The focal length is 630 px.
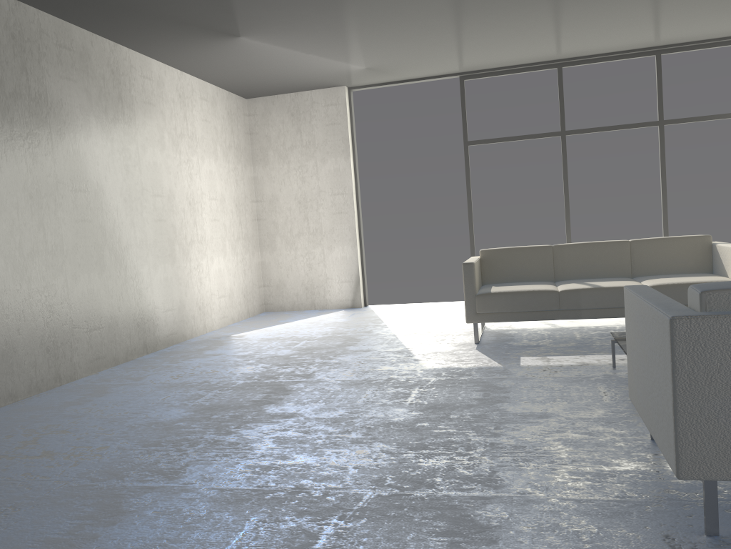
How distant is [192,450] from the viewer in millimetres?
2695

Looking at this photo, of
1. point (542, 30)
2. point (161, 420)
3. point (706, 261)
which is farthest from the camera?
point (542, 30)

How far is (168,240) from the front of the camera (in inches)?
220

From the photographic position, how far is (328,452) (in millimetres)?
2552

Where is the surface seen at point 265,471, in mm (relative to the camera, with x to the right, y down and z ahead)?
(-379, 743, 2392)

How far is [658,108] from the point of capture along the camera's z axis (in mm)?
6466

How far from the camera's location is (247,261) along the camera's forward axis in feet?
23.4

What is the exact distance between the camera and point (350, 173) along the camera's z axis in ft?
23.4

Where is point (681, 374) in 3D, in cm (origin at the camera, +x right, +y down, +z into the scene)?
(82, 26, 165)

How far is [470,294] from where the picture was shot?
4.56 metres

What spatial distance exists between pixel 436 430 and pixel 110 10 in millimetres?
3584

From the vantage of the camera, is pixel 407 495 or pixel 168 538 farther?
pixel 407 495

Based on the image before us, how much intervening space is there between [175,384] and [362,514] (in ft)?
7.74

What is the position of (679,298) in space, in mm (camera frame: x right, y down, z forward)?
(2087, 159, 4211)

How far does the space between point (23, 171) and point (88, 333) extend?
119cm

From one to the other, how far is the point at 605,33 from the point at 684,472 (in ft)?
16.8

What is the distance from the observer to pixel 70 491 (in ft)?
7.68

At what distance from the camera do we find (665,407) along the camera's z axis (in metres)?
1.76

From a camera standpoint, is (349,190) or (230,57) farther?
(349,190)

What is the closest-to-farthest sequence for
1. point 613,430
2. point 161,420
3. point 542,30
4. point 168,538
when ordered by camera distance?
point 168,538, point 613,430, point 161,420, point 542,30

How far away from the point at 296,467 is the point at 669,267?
11.7ft

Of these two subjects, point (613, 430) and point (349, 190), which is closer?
point (613, 430)

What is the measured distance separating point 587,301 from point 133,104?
12.7ft
